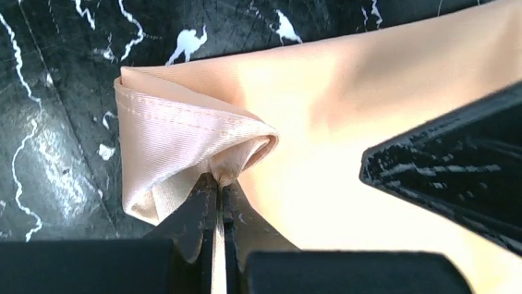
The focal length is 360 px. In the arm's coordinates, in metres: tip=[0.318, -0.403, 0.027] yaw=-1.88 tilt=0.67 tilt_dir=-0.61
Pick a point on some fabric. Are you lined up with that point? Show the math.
Fabric: pixel (283, 120)
Where the gripper would land if lowered straight down: (217, 176)
Error right in the picture ~ 0.027 m
Error up in the picture ~ 0.025 m
Picture right, in the arm's axes = (cos(yaw), sin(yaw)) = (cos(-1.88), sin(-1.88)) = (-0.304, -0.953)
Picture up, in the arm's axes = (-sin(yaw), cos(yaw)) = (0.953, -0.304)
Move = error right * picture right + error up * picture up = 0.027 * (-0.304, -0.953) + 0.025 * (0.953, -0.304) = (0.016, -0.033) m
New position = tip + move = (0.318, -0.403) + (0.016, -0.033) = (0.334, -0.436) m
Length of the move = sqrt(0.016**2 + (-0.033)**2) = 0.037 m
Lined up (within 0.02 m)? 0.037 >= 0.02, so no
